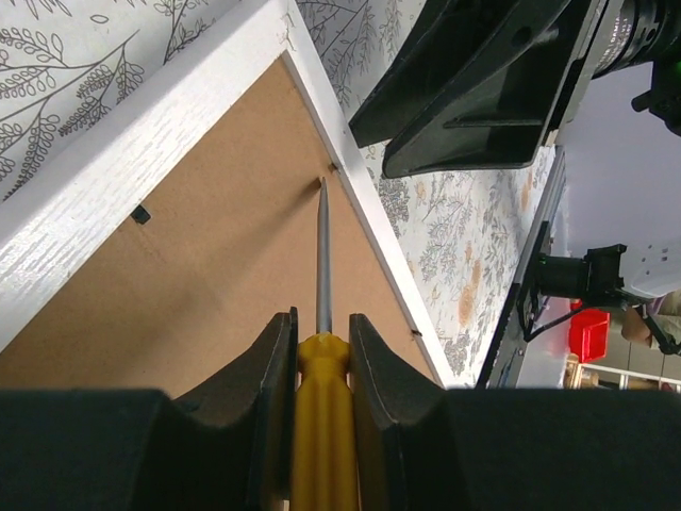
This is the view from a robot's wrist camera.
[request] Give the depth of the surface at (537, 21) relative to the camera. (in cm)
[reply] 18.5 centimeters
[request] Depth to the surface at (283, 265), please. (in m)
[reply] 0.194 meters
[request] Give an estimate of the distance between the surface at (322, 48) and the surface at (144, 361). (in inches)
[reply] 7.1 inches
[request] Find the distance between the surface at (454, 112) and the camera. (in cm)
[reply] 20.8 centimeters
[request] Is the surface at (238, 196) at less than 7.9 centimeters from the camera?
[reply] no
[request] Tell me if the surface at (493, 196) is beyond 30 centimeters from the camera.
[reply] yes
